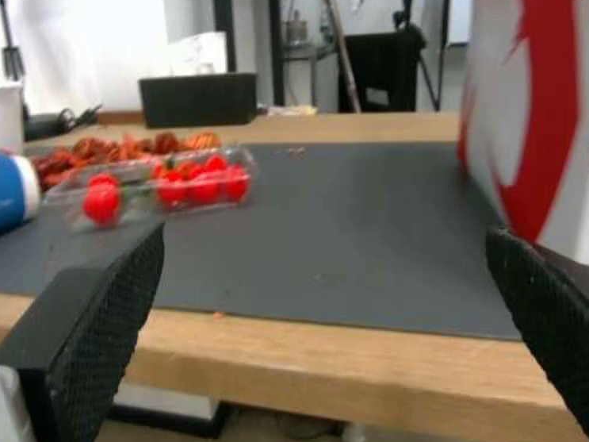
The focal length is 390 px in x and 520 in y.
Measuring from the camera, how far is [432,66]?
2412mm

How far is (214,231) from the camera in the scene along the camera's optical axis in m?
0.348

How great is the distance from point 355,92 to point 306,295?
8.105 feet

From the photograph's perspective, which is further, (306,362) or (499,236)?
(306,362)

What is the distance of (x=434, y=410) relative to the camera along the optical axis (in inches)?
7.04

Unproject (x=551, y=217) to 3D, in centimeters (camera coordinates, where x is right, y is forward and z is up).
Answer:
(15.3, 22.7, 0.2)

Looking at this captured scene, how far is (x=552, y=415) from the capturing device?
16.5cm

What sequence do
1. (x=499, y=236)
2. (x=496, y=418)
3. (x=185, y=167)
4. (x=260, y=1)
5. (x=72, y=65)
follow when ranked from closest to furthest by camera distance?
(x=499, y=236) < (x=496, y=418) < (x=185, y=167) < (x=72, y=65) < (x=260, y=1)

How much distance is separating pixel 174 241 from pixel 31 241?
5.79 inches

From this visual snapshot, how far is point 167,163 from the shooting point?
1.346 feet

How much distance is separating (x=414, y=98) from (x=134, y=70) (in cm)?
190.2

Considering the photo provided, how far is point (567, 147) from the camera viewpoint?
21.2cm

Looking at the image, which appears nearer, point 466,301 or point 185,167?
point 466,301

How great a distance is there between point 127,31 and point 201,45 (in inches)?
7.67

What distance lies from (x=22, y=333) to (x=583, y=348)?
0.116 metres

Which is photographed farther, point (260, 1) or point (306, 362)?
point (260, 1)

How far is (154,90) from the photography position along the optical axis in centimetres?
78.1

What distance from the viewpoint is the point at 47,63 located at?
0.945m

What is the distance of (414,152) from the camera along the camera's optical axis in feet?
1.710

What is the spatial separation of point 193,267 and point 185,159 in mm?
162

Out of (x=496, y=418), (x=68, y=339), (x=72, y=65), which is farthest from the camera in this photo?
(x=72, y=65)

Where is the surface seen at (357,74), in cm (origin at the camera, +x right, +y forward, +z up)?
(43.9, 263.6, 75.5)

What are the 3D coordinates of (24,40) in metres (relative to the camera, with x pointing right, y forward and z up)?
(-0.678, 0.943, 0.339)
